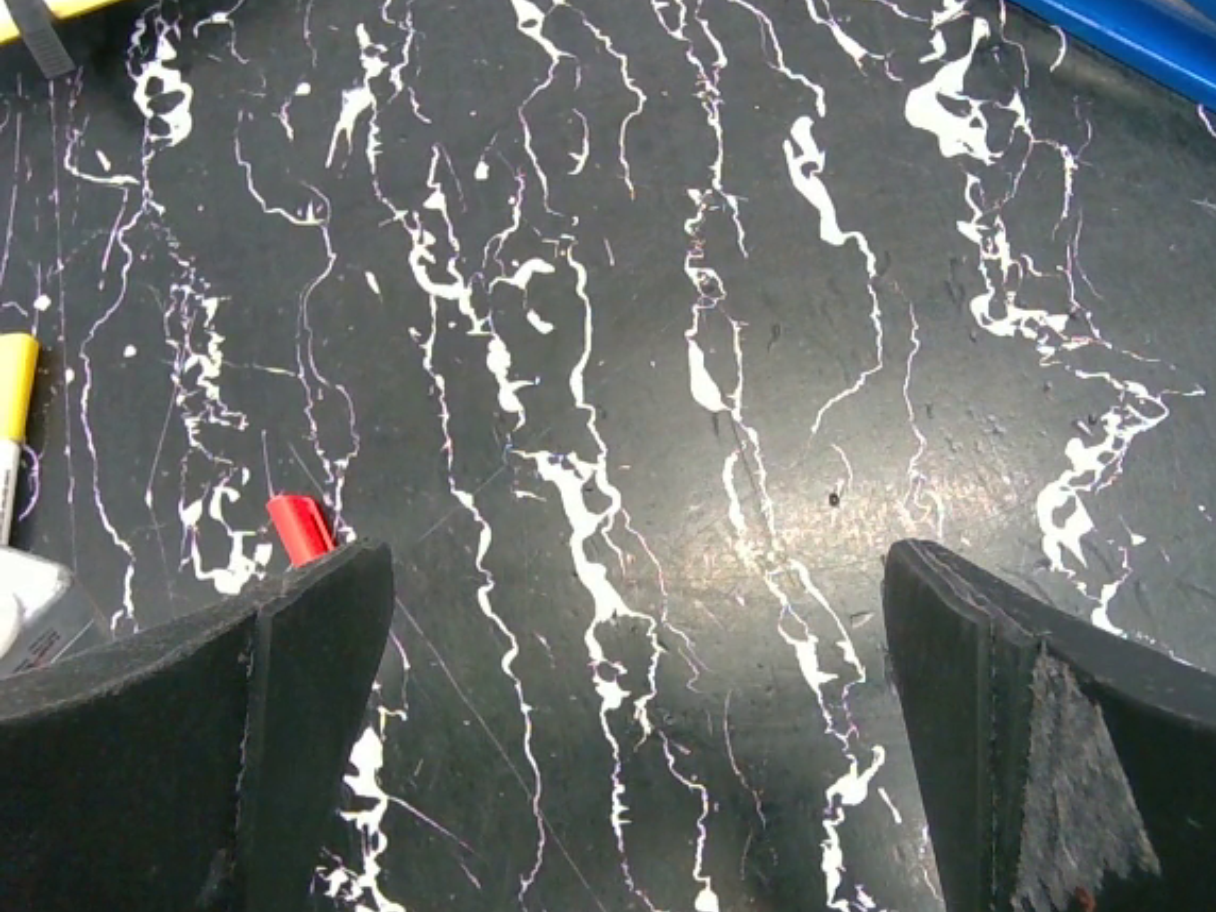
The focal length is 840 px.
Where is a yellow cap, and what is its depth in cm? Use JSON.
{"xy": [22, 347], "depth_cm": 32.0}
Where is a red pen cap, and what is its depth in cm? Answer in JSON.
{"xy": [294, 515], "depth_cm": 28.9}
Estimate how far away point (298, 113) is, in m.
0.336
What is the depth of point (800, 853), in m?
0.254
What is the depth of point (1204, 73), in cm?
27.8
